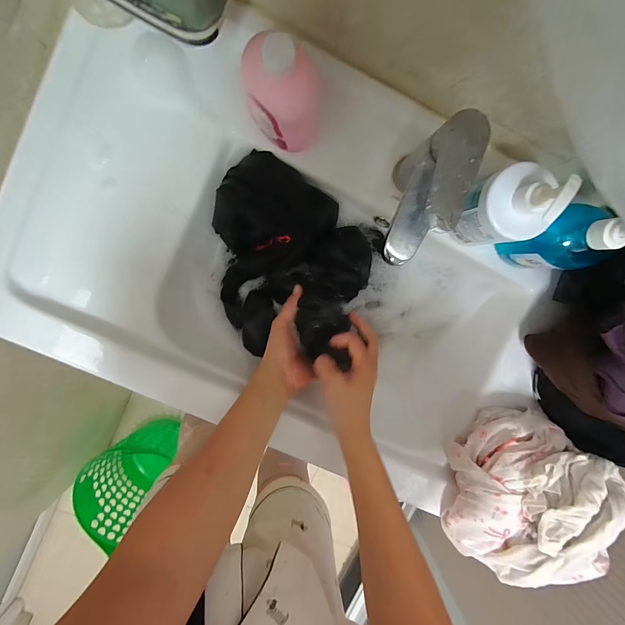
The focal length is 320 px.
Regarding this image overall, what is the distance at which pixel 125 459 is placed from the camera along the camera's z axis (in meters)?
1.14

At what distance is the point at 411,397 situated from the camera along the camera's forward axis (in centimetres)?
51.1

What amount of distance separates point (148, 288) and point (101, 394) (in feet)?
2.02

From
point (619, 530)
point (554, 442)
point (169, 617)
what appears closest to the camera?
point (169, 617)

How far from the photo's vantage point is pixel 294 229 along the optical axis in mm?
457

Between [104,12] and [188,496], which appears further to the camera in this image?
[104,12]

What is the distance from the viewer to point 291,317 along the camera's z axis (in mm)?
443

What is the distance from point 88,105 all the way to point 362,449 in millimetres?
509

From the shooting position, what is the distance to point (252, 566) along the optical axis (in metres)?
0.40

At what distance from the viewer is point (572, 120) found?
20.04 inches

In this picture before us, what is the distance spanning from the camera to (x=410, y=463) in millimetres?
488

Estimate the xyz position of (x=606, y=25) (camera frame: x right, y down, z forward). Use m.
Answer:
(0.411, -0.401, 0.443)

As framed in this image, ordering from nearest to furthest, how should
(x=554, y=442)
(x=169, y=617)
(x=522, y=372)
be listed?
(x=169, y=617) < (x=554, y=442) < (x=522, y=372)

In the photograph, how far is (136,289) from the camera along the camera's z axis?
0.43 meters

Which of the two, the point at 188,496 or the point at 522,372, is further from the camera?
the point at 522,372

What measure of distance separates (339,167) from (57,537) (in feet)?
5.21

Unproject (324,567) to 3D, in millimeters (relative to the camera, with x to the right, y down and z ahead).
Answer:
(18, 387, 482)

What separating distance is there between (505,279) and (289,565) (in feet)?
1.64

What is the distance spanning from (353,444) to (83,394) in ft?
2.42

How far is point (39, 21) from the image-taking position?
13.43 inches

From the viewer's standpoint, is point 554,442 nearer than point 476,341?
Yes

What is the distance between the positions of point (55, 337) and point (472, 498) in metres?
0.57

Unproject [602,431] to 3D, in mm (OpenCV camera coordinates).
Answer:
(379, 155, 415)
